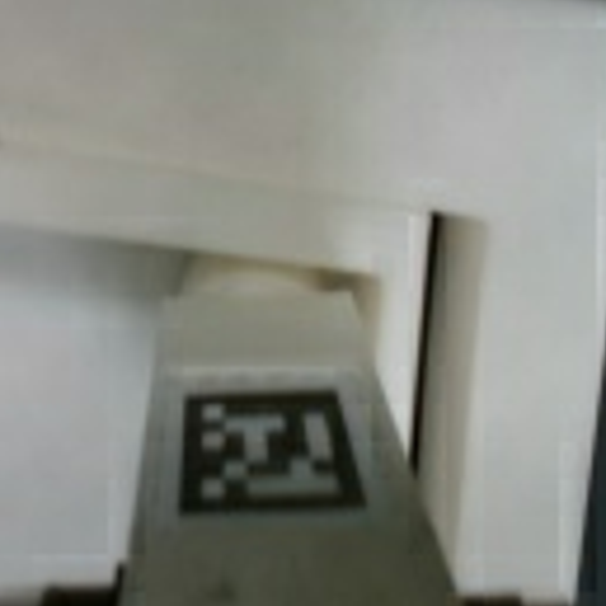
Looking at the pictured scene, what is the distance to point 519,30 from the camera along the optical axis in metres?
0.12

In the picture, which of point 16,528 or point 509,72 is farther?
point 16,528

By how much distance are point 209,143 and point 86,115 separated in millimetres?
19

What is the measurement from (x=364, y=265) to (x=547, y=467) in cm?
3.6

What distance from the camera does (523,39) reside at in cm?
11.5

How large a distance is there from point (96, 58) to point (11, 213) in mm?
20

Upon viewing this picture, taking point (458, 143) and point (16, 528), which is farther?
point (16, 528)

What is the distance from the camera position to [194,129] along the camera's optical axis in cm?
11.5

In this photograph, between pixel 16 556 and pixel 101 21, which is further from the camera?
pixel 16 556

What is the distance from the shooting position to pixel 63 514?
6.04 inches

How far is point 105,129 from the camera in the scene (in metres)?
0.11

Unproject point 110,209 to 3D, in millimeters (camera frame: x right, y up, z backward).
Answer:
(-31, 8, -117)

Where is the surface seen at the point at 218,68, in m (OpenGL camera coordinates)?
(-0.013, 0.021, -0.113)

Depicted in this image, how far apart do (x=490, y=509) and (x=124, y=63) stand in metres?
0.07

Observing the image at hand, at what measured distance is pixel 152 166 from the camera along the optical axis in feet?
0.38

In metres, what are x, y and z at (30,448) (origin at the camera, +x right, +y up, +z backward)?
(-0.057, -0.017, -0.151)

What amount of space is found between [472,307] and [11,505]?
3.78 inches

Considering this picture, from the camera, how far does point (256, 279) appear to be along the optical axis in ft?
0.40

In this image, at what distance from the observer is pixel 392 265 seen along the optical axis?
4.73 inches

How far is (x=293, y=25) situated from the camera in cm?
11.3
